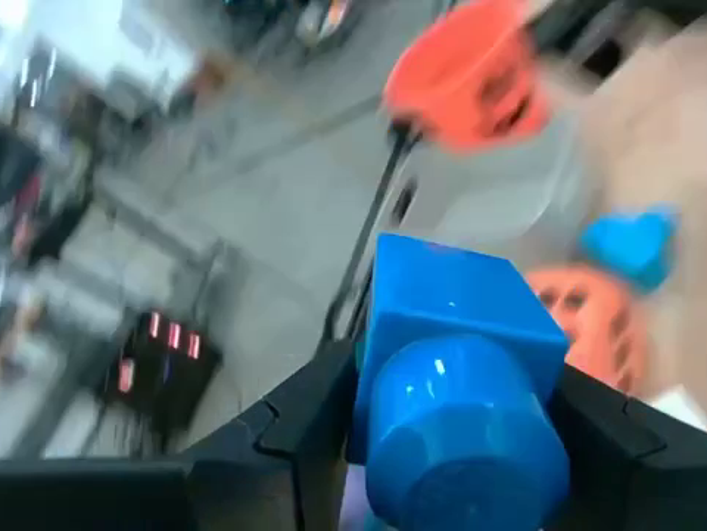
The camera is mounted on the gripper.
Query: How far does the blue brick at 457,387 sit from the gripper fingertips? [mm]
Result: ~46 millimetres.
